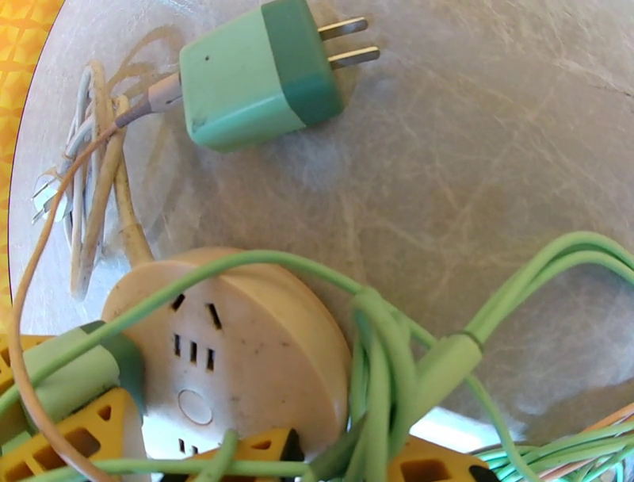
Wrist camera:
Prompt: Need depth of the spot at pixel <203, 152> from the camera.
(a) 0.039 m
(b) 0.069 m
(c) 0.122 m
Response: (c) 0.122 m

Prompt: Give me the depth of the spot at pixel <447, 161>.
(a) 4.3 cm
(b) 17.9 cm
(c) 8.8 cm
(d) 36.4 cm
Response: (c) 8.8 cm

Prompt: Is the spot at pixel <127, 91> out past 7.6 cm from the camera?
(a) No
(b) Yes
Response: (b) Yes

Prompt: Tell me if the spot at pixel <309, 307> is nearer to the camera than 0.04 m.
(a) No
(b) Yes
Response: (a) No

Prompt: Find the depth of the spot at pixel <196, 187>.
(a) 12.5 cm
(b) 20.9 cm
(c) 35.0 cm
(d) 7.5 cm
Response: (a) 12.5 cm

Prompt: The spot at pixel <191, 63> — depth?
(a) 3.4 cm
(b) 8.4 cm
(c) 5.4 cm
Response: (b) 8.4 cm

